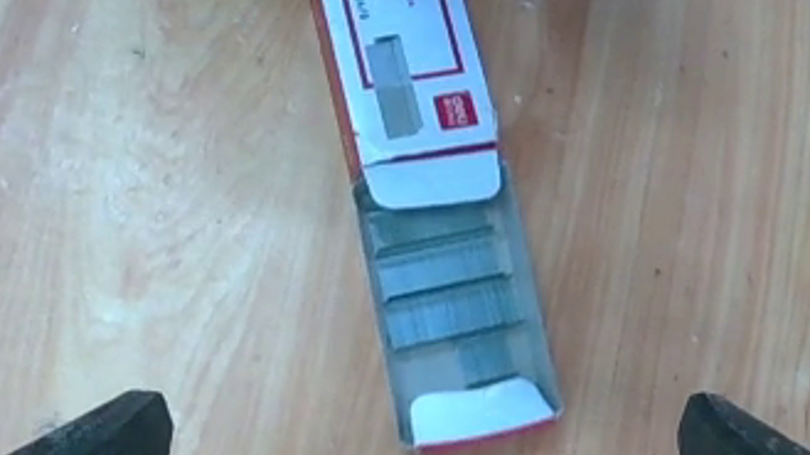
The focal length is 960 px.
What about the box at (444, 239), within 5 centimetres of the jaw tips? No.
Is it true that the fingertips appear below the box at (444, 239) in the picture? Yes.
